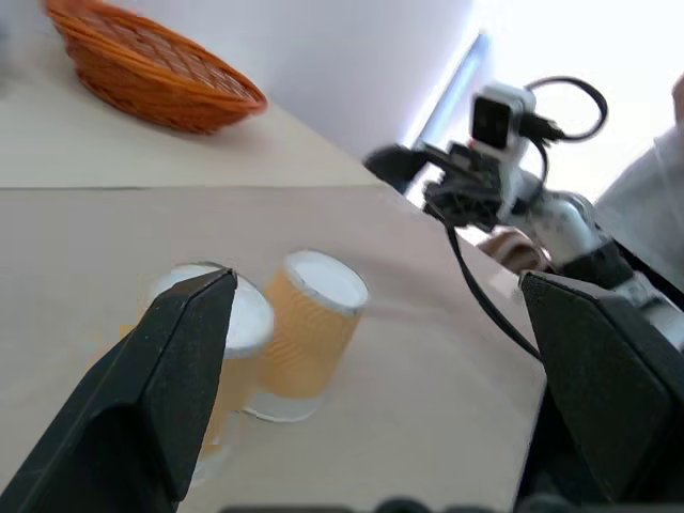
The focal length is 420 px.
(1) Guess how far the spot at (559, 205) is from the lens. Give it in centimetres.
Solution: Looks like 40.6 centimetres.
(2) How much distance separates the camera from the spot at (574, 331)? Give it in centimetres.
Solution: 8.0 centimetres or so.
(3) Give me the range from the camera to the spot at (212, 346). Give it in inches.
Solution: It's roughly 3.4 inches from the lens.
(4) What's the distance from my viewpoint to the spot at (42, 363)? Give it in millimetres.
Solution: The depth is 202 millimetres.
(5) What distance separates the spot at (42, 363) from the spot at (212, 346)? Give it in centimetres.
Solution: Best guess: 17.0 centimetres.
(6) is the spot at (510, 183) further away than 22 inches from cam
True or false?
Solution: False
